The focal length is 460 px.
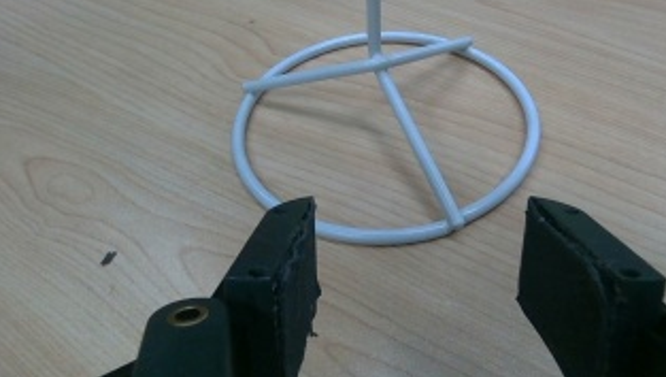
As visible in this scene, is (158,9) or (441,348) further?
(158,9)

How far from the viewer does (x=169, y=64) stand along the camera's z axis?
0.851 feet

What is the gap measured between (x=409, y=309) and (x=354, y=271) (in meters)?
0.02

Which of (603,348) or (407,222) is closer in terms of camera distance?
(603,348)

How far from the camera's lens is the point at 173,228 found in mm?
185

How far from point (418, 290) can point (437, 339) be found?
1.8cm

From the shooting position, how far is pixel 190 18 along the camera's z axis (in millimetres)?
290

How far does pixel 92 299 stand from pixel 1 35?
0.21 m

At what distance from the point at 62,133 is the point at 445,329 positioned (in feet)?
0.65

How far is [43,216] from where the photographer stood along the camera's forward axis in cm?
19.8

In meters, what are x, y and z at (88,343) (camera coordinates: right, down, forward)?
(-0.079, 0.051, 0.158)

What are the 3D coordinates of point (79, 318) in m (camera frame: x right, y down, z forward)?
(-0.085, 0.044, 0.165)

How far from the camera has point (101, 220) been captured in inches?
7.58

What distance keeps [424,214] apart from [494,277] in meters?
0.04

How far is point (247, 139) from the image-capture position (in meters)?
0.21

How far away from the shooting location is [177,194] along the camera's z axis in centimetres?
19.7

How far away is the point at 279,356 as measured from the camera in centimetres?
7.3

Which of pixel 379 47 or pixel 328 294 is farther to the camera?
pixel 379 47

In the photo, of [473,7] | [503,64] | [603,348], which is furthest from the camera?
[473,7]

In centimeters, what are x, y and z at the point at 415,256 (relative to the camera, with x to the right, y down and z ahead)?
(3.0, 2.4, 16.3)

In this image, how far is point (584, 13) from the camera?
0.832 feet

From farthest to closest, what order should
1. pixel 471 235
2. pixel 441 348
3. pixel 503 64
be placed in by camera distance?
pixel 503 64 → pixel 471 235 → pixel 441 348

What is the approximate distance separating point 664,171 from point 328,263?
0.459ft
